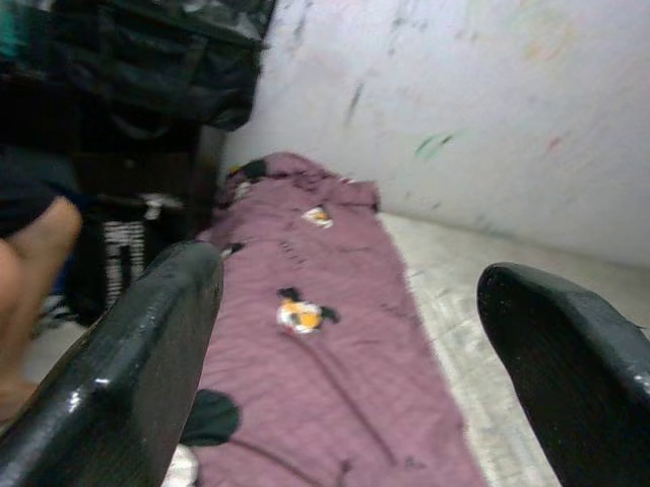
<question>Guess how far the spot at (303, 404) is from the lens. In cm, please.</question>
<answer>56.4 cm</answer>
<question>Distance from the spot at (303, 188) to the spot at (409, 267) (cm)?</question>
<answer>42.9 cm</answer>
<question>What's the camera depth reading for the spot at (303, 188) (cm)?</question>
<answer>130.0 cm</answer>
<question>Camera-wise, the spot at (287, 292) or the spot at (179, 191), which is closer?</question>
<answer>the spot at (287, 292)</answer>
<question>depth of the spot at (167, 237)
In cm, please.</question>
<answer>112.4 cm</answer>
